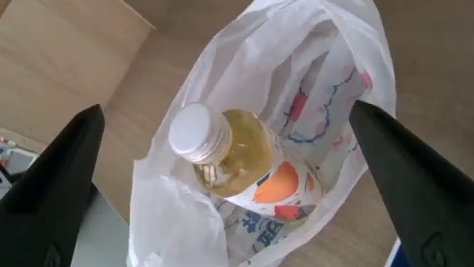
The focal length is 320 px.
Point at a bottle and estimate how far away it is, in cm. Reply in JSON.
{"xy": [264, 180], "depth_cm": 24.2}
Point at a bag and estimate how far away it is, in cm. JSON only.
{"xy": [294, 61], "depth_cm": 39.9}
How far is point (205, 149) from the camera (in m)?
0.22
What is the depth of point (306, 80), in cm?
39.0
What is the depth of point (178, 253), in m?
0.29
